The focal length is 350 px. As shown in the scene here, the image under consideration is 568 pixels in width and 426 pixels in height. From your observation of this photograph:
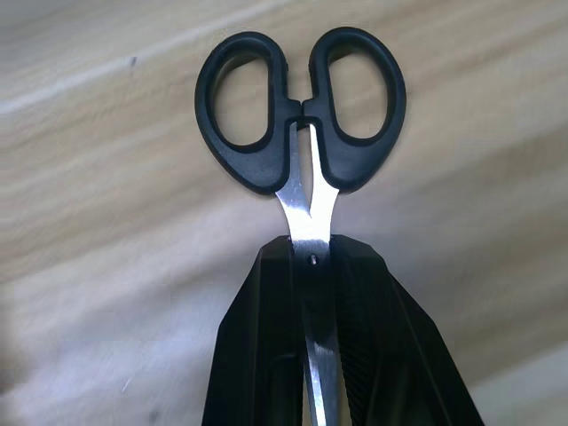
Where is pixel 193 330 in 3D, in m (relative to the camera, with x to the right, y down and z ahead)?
(-0.027, 0.034, 0.103)

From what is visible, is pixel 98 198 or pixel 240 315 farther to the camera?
pixel 98 198

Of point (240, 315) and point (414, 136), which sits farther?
point (414, 136)

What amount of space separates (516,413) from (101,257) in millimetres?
129

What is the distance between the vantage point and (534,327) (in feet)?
0.326

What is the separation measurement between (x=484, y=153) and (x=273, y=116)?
67mm

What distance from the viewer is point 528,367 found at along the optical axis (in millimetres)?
97

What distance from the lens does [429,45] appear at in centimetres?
11.5

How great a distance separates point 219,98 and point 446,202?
0.264 feet

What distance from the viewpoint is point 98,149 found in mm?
114

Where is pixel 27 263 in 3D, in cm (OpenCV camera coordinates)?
(-8.0, 1.5, 10.7)

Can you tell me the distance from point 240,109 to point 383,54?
0.164 feet

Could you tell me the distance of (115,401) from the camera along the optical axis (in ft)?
0.328

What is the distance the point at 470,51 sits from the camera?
0.114 meters

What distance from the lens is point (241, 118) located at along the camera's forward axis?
11.6cm

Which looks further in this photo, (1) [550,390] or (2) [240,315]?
(1) [550,390]

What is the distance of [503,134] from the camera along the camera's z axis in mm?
109

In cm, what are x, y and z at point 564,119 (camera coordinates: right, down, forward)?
(8.9, -3.0, 10.9)

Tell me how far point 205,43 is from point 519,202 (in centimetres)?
11.5

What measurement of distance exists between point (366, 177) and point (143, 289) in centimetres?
7.6

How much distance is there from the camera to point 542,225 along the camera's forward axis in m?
0.104
